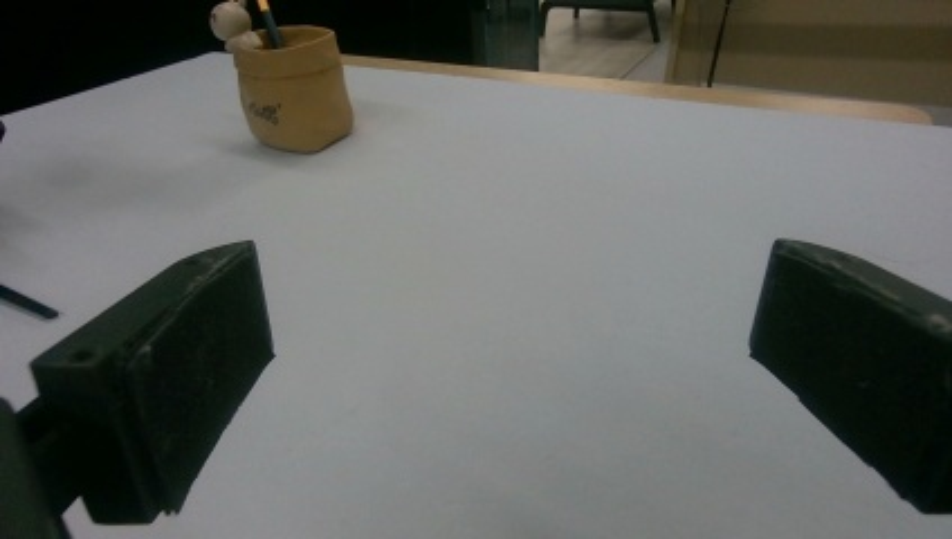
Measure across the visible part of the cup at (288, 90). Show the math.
Physical size ≈ 8.1 cm
Edges: (240, 101), (345, 78)
Apparent size = √((345 - 240)² + (101 - 78)²) = 107 px
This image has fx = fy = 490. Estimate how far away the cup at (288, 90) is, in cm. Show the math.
Distance from the camera = focal length · physical size / apparent size = 490 · 8.1 / 107 = 37.1 cm
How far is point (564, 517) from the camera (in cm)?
14.6
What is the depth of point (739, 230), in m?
0.25
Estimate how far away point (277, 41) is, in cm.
37.1
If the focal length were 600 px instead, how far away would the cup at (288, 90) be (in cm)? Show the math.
Distance from the camera = focal length · physical size / apparent size = 600 · 8.1 / 107 = 45.4 cm
